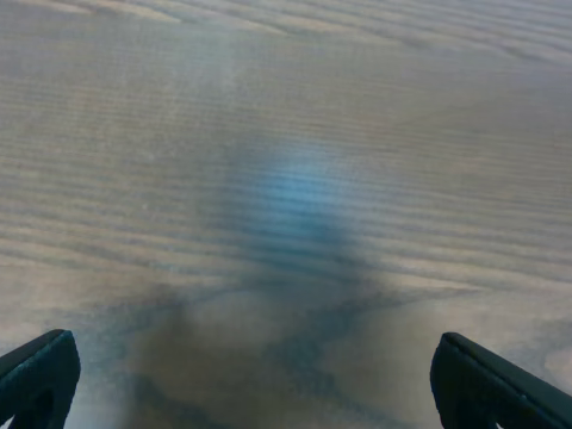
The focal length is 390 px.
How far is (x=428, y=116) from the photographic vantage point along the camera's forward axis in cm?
25.6

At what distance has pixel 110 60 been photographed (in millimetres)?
231

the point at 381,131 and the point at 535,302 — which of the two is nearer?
the point at 535,302

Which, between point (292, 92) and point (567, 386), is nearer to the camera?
point (567, 386)

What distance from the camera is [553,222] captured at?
232 millimetres

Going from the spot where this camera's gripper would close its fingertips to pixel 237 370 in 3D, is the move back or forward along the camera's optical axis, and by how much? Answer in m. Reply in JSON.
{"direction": "forward", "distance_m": 0.068}

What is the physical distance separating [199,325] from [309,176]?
0.099 metres

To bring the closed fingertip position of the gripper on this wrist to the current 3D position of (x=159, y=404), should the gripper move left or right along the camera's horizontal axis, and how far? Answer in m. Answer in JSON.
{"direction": "left", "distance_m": 0.042}

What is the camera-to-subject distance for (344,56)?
0.269m

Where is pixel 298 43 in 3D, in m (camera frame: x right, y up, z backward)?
(0.008, 0.117, -0.267)

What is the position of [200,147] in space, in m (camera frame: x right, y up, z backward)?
(-0.048, 0.038, -0.213)

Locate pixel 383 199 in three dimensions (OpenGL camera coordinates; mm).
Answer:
(53, 8, -218)

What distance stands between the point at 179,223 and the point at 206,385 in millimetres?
76

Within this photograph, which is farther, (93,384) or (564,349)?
(564,349)

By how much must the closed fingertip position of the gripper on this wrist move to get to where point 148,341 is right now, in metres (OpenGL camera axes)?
(-0.050, -0.021, -0.067)

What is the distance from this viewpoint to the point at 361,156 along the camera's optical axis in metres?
0.230

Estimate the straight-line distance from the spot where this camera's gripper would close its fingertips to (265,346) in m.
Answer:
0.079

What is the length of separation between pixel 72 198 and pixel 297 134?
12.8 centimetres

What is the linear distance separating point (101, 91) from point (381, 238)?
0.180 m

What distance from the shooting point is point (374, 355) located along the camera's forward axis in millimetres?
177

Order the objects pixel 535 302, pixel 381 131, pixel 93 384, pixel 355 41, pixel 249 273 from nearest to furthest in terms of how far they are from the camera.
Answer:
pixel 93 384
pixel 249 273
pixel 535 302
pixel 381 131
pixel 355 41

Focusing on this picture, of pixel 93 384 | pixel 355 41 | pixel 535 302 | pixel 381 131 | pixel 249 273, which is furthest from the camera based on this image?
pixel 355 41

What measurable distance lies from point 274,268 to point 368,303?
0.048 meters

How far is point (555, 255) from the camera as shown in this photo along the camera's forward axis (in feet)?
0.727

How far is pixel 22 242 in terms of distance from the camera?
0.170 meters

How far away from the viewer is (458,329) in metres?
0.191

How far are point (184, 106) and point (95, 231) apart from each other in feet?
0.296
